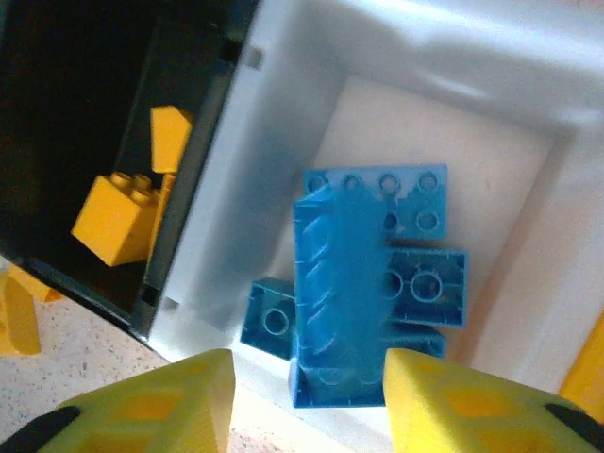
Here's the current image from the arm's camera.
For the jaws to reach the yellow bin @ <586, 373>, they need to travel 7 cm right, 0 cm down and 0 cm back.
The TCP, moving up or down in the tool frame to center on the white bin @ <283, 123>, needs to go 5 cm up.
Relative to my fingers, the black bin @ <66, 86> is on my left.
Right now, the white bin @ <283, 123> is 9 cm from the gripper tips.
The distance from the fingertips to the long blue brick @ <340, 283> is 5 cm.
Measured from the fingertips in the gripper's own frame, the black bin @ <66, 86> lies 12 cm left, 6 cm up and 13 cm forward.
